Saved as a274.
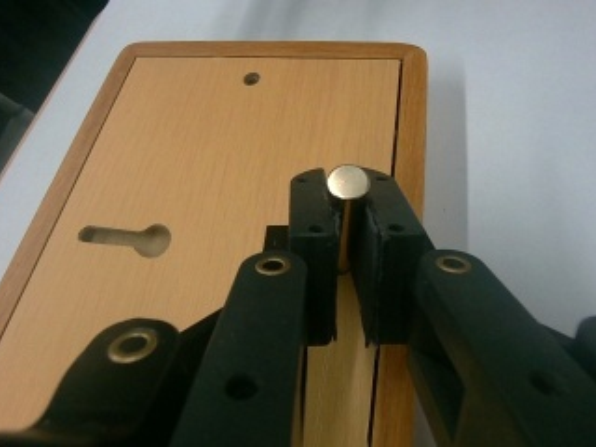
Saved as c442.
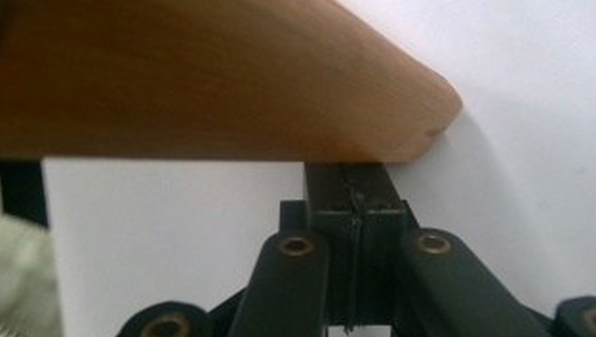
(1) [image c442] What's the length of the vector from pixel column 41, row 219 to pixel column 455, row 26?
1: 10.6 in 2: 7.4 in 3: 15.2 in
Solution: 2
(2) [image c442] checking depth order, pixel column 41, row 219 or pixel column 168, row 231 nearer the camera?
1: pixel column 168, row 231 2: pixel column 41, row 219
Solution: 1
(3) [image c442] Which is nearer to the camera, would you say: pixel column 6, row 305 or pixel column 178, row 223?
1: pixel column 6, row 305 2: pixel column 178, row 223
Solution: 2
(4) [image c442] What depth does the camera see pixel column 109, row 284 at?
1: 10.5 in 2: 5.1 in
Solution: 2
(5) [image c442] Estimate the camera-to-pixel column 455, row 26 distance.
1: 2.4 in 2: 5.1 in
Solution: 2
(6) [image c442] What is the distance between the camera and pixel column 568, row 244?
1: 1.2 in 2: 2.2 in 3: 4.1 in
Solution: 3
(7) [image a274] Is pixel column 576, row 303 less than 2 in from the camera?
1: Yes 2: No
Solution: 2
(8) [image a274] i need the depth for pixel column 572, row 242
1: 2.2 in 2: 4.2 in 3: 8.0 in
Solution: 2
